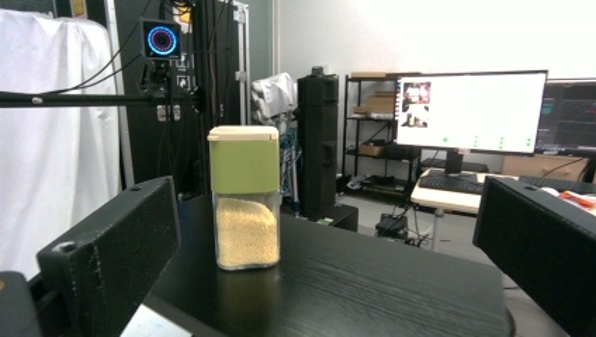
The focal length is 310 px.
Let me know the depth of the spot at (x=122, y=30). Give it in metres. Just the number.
1.77
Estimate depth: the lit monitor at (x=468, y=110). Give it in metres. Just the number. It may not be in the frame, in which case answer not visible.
1.41
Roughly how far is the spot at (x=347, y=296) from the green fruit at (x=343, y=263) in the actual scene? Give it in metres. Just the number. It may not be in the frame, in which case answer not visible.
not visible
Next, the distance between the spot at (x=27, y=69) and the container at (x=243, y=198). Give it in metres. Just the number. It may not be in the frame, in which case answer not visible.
1.74
